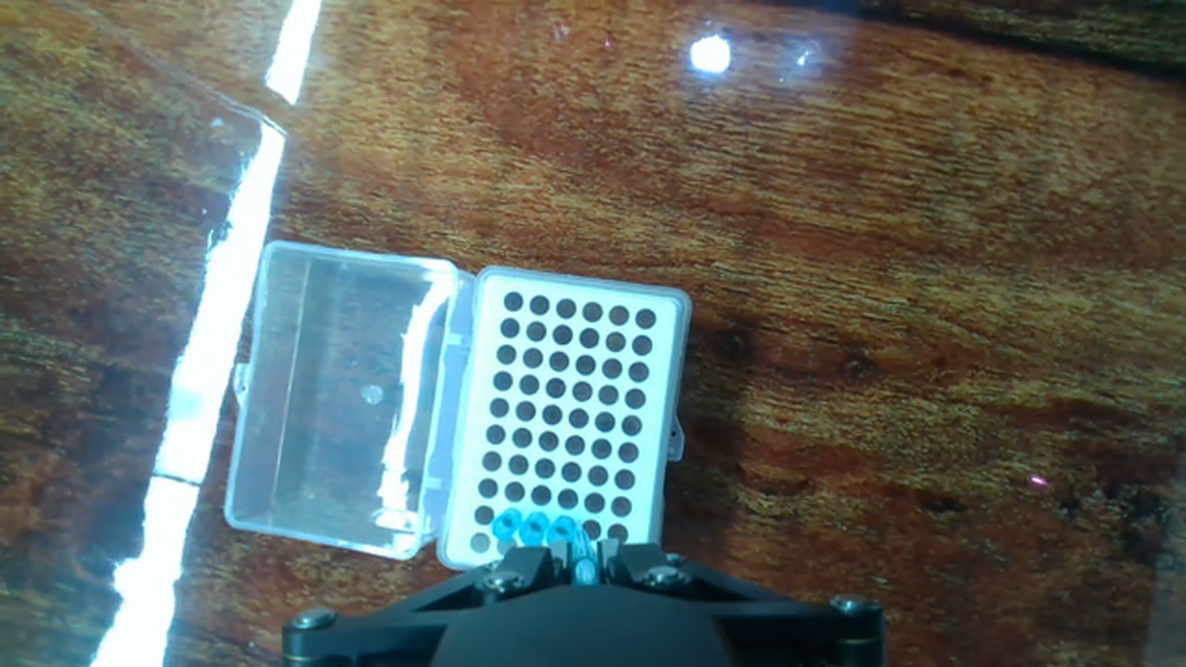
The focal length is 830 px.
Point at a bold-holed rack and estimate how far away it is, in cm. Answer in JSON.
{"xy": [564, 425], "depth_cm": 32.4}
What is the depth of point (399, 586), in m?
0.382
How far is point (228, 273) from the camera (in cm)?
39.0
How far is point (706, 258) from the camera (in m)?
0.382
